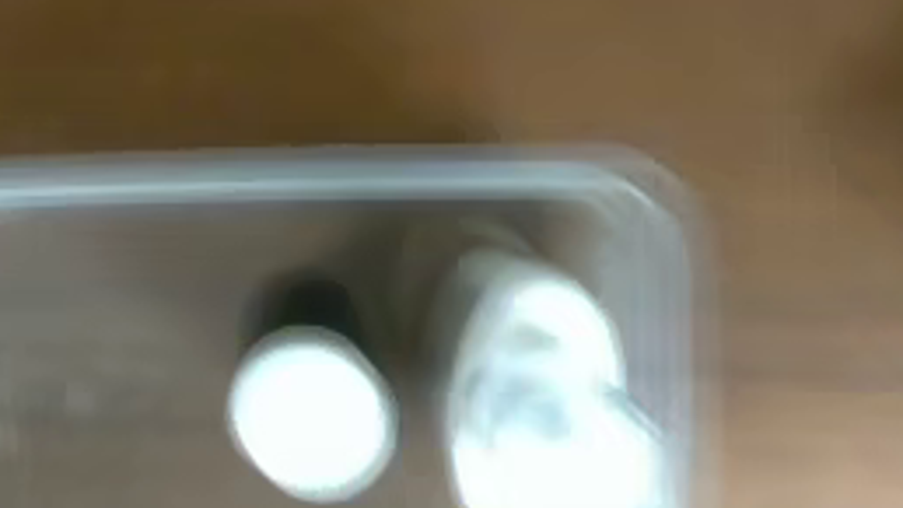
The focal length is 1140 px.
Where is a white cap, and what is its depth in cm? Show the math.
Pixel: (313, 404)
Endpoints: (250, 352), (376, 478)
Apparent span = √((376 - 250)² + (478 - 352)²) = 178 px
Physical span ≈ 3.8 cm
Distance = focal length × physical span / apparent span = 1140 × 3.8 / 178 = 24.3 cm
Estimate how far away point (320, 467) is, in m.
0.238
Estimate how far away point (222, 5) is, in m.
0.336
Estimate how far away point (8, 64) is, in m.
0.337
